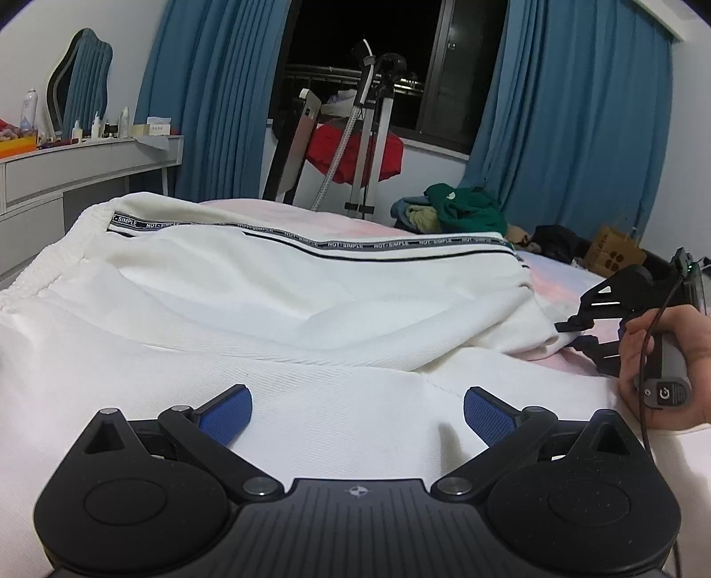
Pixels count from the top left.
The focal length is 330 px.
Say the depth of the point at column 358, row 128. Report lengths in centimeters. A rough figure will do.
Maybe 122 centimeters.
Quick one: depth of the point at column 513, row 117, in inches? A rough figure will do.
Its depth is about 56 inches.
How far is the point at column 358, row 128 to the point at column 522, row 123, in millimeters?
approx 942 millimeters
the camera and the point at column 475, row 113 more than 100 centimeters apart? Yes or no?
Yes
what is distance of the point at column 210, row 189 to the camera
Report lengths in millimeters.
It's 1710 millimeters away.
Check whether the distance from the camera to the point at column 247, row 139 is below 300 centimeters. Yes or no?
Yes
